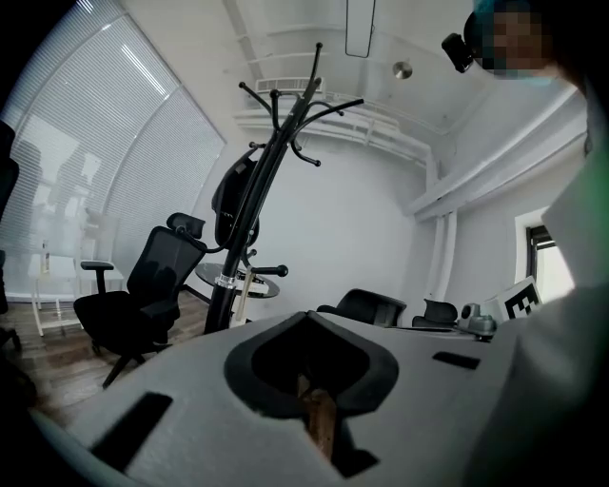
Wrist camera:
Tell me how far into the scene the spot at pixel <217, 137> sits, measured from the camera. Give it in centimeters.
158.3 cm.
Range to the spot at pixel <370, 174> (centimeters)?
176.3 cm.
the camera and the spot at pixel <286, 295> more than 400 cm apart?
No.
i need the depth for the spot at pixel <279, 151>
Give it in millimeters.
317 mm.
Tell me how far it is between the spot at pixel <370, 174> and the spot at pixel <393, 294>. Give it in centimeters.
158.4 cm.
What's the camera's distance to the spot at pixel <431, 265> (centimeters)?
125.4 cm.
